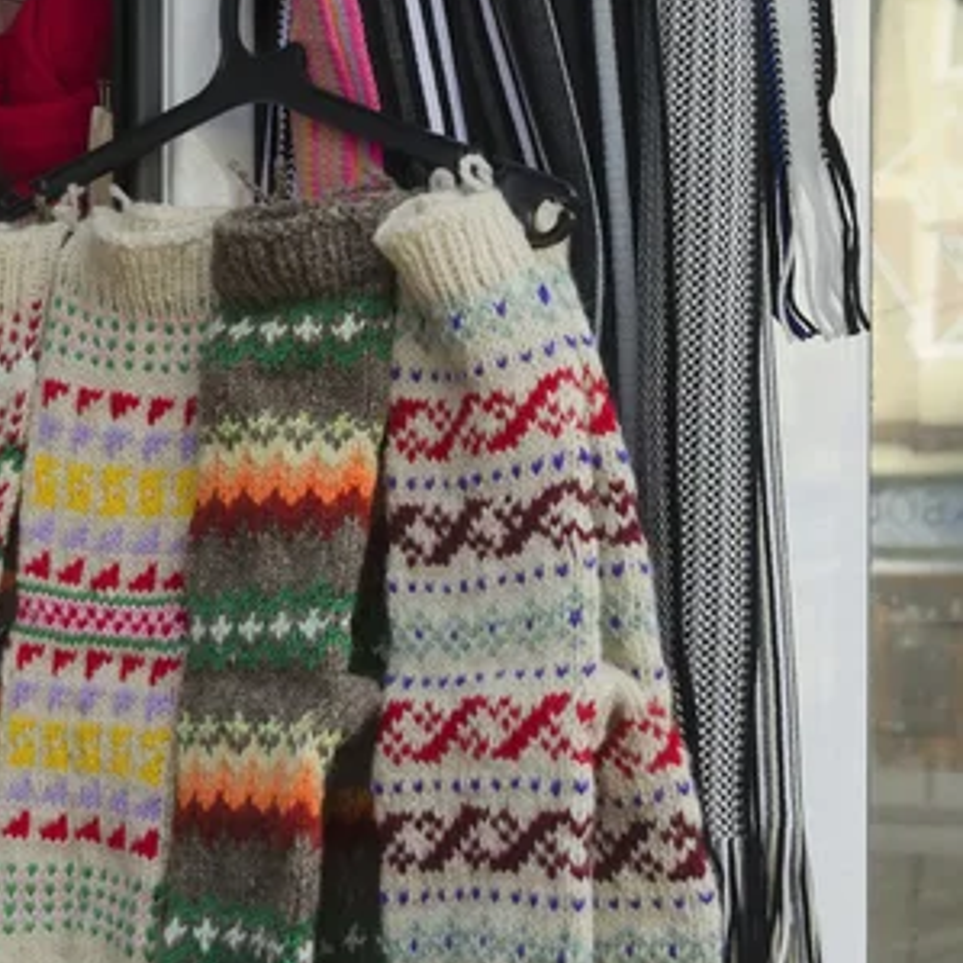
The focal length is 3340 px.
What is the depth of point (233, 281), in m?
1.933
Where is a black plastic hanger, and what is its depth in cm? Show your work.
Pixel: (297, 98)
Endpoints: (8, 194), (568, 188)
Size in the image = √((568 − 8)² + (194 − 188)²) = 560 px
Actual size ≈ 34.0 cm
Distance = focal length × actual size ÷ size in the image = 3340 × 34.0 ÷ 560 = 202.8 cm
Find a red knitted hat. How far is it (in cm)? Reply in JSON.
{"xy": [37, 72], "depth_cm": 221.5}
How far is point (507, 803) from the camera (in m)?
1.804
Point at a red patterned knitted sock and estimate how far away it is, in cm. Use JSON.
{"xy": [484, 658], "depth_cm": 182.8}
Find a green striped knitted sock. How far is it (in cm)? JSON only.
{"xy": [268, 632], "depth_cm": 187.8}
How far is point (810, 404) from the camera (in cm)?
236.3
